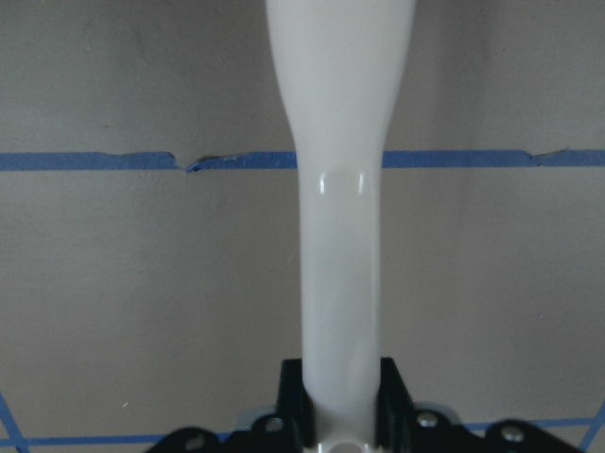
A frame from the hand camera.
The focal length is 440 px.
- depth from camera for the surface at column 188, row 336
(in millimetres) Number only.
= 296
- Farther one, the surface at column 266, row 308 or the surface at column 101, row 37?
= surface at column 266, row 308
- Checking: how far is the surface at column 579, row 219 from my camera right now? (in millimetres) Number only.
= 259
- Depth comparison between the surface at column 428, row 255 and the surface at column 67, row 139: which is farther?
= surface at column 428, row 255
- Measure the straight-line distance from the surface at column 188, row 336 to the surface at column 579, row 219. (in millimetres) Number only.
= 256
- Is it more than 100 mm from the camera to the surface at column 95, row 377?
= yes
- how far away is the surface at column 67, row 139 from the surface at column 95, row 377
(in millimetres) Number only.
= 179
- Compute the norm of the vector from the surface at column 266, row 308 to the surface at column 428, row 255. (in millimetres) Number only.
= 108
